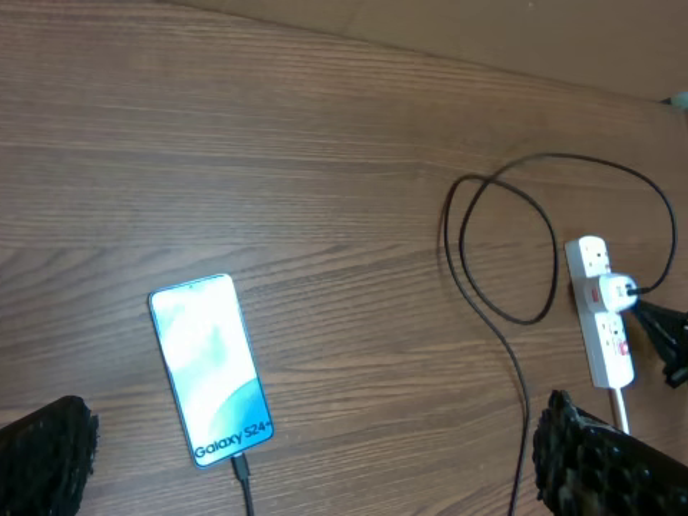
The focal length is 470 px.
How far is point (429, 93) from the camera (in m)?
0.605
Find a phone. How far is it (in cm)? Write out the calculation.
Location: (222, 403)
Endpoints: (187, 282), (236, 453)
Size in the image = √((236 - 187)² + (453 - 282)²) = 178 px
Actual size ≈ 15.7 cm
Distance from the camera = focal length × actual size / size in the image = 470 × 15.7 / 178 = 41.5 cm
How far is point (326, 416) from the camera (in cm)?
46.2
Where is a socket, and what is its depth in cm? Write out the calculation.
Location: (604, 295)
Endpoints: (594, 237), (624, 386)
Size in the image = √((624 - 594)² + (386 - 237)²) = 152 px
Actual size ≈ 20.6 cm
Distance from the camera = focal length × actual size / size in the image = 470 × 20.6 / 152 = 63.7 cm
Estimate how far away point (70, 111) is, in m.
0.411
